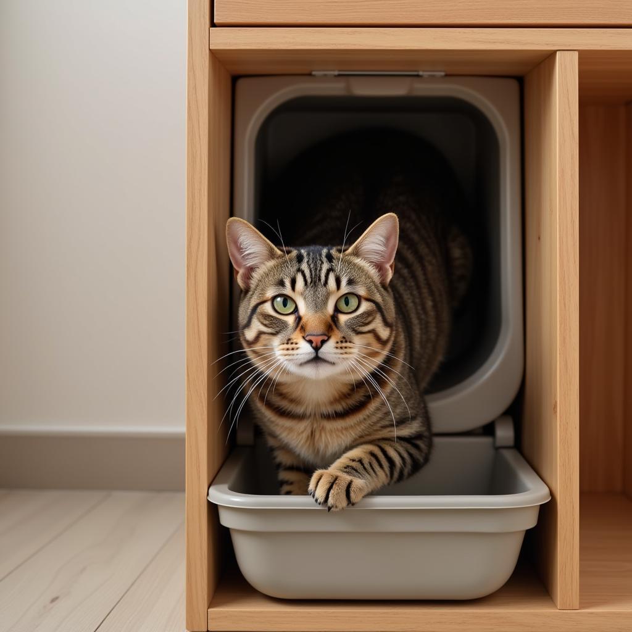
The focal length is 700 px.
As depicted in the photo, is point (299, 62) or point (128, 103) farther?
point (128, 103)

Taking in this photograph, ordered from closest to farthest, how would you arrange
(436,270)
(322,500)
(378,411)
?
(322,500) → (378,411) → (436,270)

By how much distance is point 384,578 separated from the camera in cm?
99

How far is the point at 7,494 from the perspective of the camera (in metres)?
1.67

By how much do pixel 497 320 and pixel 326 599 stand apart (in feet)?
2.02

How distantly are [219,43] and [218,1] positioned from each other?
0.19 ft

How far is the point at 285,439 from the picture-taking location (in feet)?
3.77

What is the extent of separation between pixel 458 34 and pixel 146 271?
0.99 meters

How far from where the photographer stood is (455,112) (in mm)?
1602

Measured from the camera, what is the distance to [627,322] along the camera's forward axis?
1529 mm

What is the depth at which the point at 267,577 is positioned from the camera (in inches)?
38.9

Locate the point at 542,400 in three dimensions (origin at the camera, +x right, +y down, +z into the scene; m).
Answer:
(0.35, 0.13, 1.10)

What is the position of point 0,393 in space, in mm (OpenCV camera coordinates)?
(-780, 191, 1735)

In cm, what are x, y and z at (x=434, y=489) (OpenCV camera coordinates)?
(22, 32, 131)

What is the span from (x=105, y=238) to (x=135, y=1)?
1.86 ft

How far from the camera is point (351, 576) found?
984mm

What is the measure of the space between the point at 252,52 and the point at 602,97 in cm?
76

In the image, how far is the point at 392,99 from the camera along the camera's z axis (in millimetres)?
1449

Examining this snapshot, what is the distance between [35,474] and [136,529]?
1.35ft

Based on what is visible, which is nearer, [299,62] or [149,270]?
[299,62]

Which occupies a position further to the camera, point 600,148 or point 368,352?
point 600,148

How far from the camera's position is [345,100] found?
1464 millimetres

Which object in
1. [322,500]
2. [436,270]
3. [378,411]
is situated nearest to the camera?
[322,500]
